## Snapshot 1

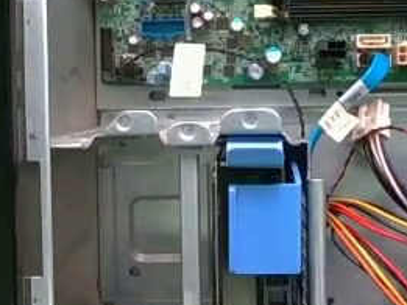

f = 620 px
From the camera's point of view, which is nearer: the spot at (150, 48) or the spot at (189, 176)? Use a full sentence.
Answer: Out of the spot at (150, 48) and the spot at (189, 176), closest to the camera is the spot at (189, 176).
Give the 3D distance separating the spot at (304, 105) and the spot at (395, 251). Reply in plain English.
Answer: Straight-line distance, the spot at (304, 105) to the spot at (395, 251): 8.7 cm.
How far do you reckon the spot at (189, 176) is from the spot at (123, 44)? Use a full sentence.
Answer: Between the spot at (189, 176) and the spot at (123, 44), the distance is 15.1 cm.
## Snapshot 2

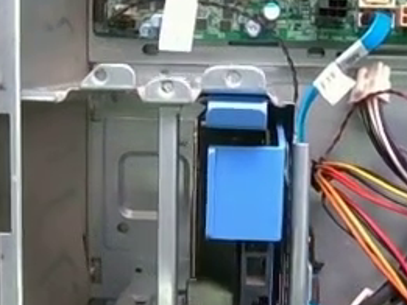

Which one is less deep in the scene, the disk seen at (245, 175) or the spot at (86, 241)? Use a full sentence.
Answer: Comparing the disk seen at (245, 175) with the spot at (86, 241), the nearer to the camera is the disk seen at (245, 175).
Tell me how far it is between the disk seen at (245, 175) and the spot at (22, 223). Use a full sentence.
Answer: As the crow flies, the disk seen at (245, 175) to the spot at (22, 223) is 6.2 cm.
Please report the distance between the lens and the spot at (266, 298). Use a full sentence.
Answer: The depth of the spot at (266, 298) is 17.9 cm.
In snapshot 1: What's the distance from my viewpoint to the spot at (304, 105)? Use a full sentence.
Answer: The estimated depth of the spot at (304, 105) from the camera is 32.2 cm.
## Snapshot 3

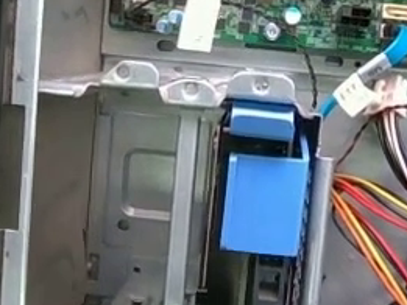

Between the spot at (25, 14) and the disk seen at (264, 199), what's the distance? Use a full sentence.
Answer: From the spot at (25, 14) to the disk seen at (264, 199) it is 7.6 cm.
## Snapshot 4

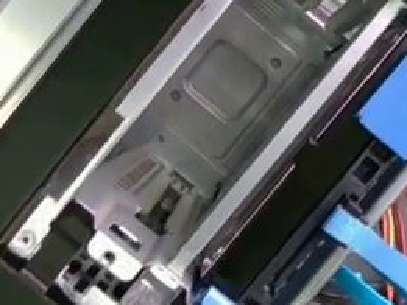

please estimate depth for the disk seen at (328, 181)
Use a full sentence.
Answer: The distance between the lens and the disk seen at (328, 181) is 18.6 cm.
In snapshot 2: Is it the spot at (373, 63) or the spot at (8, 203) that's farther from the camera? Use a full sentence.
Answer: Ranking the spot at (373, 63) and the spot at (8, 203) by depth, the farther comes out as the spot at (373, 63).
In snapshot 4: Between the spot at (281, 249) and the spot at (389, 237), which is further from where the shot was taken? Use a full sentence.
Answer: Of the spot at (389, 237) and the spot at (281, 249), the one sitting further away is the spot at (389, 237).
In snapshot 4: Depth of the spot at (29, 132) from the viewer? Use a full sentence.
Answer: The spot at (29, 132) is at a depth of 17.0 cm.
